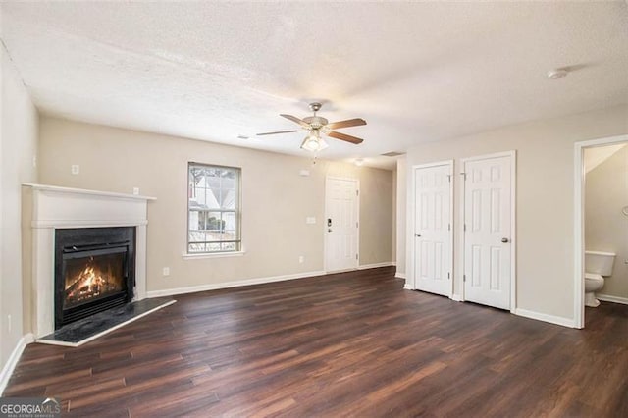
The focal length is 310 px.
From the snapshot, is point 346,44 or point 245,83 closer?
point 346,44

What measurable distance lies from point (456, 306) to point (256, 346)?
3.00 meters

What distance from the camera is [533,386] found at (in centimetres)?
237

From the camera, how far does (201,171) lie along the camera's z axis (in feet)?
17.7

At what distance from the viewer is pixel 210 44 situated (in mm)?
2314

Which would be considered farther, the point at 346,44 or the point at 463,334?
the point at 463,334

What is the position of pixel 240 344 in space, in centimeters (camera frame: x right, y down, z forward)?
(-73, 135, 307)

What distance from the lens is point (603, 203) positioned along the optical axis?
488cm

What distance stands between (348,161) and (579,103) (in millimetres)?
4317

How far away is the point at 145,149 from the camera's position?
15.6 feet

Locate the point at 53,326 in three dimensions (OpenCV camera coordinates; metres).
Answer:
(-2.75, 1.24, 3.27)

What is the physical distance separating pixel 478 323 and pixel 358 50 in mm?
3395

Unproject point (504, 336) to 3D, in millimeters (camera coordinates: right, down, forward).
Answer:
(2079, 1385, 3367)

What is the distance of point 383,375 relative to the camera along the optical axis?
2.50 metres

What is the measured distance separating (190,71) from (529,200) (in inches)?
170

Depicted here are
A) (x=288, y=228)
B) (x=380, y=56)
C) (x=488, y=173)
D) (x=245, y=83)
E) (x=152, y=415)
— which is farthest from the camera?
(x=288, y=228)

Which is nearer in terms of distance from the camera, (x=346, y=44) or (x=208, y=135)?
(x=346, y=44)

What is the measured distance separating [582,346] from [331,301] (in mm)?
2889

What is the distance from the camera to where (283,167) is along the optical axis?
625cm

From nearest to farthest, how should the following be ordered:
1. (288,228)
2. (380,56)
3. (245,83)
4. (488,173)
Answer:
(380,56), (245,83), (488,173), (288,228)

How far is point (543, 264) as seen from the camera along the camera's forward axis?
3.97 m

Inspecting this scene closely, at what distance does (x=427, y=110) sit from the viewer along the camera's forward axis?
367 centimetres

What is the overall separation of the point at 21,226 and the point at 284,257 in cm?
404
